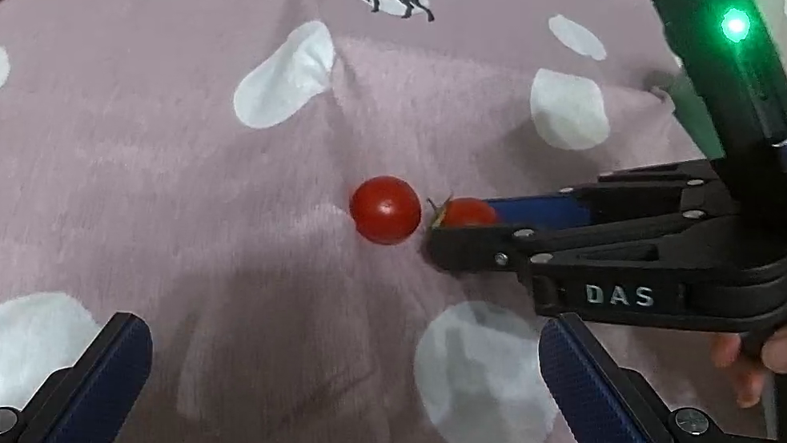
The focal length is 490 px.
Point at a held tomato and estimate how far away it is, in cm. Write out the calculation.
Position in the image: (468, 212)
Edges: (440, 212), (495, 212)
Size in the image = 495 − 440 = 55 px
Physical size ≈ 2.5 cm
Depth = focal length × physical size / size in the image = 490 × 2.5 / 55 = 22.3 cm
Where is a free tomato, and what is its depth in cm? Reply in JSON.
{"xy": [386, 211], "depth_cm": 20.2}
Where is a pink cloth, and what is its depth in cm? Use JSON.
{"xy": [192, 151], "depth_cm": 22.3}
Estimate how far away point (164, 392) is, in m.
0.127
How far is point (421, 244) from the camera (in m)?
0.217
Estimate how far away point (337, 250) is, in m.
0.168
